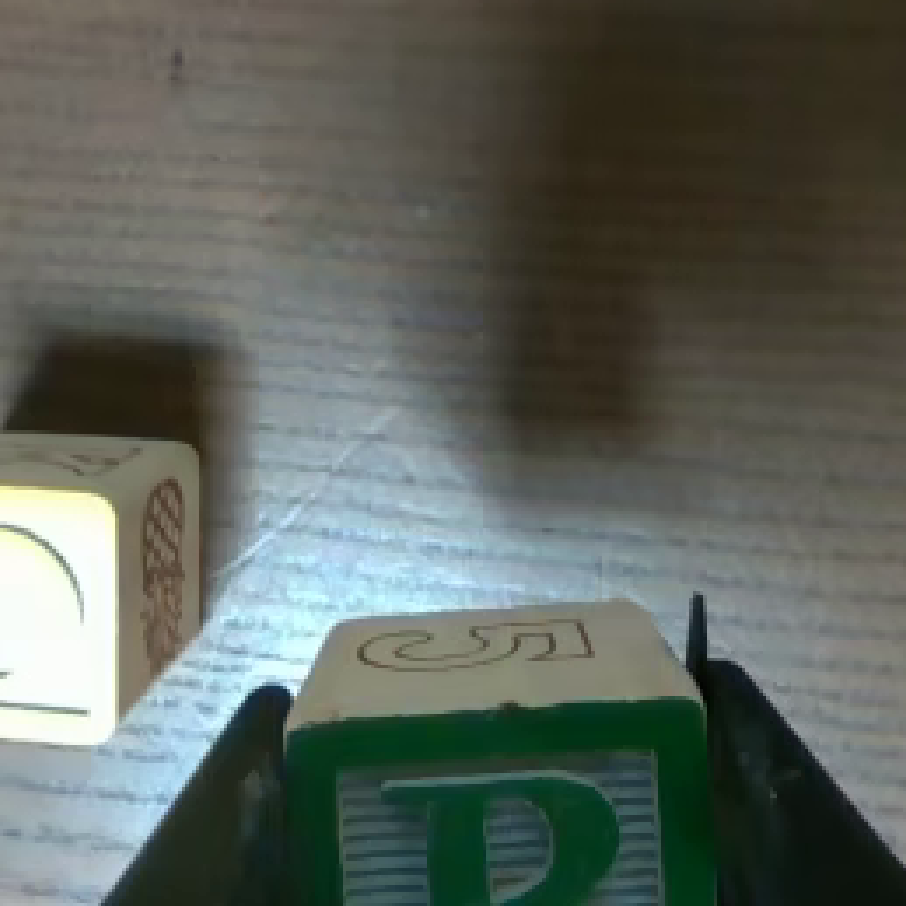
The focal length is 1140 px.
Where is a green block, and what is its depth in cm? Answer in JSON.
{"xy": [494, 725], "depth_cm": 7.5}
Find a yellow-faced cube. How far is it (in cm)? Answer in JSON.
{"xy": [36, 533], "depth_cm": 12.7}
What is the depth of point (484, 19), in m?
0.145
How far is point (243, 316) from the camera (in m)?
0.152
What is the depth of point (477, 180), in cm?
14.7
